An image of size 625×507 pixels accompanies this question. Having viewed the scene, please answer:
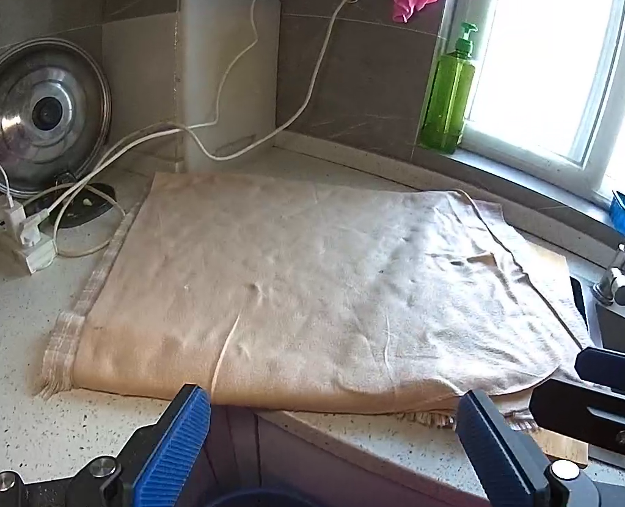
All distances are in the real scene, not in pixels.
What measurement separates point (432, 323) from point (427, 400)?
0.105m

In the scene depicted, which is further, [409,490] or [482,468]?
[409,490]

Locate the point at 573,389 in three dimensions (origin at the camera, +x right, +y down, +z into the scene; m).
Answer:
(0.086, 0.043, 0.097)

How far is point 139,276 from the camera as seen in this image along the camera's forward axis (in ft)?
1.385

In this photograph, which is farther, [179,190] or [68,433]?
[179,190]

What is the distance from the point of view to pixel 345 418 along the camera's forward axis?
31.3 cm

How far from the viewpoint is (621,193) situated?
2.009ft

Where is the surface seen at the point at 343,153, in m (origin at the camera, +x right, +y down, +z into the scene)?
(0.064, -0.216, 0.792)

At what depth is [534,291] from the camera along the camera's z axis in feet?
1.498

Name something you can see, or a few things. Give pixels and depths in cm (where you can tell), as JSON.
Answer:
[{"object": "green bottle", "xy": [448, 91], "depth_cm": 67.9}, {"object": "beige cloth", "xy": [316, 286], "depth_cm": 44.0}, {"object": "pot lid", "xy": [38, 115], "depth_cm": 49.4}, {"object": "blue mesh waste basket", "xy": [267, 498]}]

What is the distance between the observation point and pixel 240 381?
0.309 m

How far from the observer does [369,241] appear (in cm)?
53.3

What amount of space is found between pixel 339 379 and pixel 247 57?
0.616 meters

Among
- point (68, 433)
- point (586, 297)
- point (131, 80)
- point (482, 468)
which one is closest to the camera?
point (482, 468)

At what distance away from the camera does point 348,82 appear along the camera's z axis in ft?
2.356

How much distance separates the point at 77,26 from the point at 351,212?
64.3cm

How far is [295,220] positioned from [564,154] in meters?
0.627

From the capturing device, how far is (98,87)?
1.977ft
